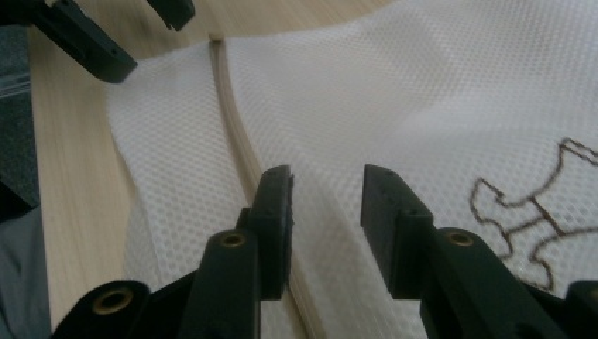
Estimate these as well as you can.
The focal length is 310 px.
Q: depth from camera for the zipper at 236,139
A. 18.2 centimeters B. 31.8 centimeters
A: A.
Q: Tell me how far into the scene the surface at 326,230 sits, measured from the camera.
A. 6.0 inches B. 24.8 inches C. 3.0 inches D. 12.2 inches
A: A.
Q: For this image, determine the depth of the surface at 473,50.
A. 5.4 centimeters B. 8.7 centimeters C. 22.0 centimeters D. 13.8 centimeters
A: C.
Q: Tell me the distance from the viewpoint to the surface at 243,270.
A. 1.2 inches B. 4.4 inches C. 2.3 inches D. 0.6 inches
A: C.
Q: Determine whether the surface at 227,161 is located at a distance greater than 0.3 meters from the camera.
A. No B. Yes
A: A.
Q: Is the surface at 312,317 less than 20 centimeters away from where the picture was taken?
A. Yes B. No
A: A.
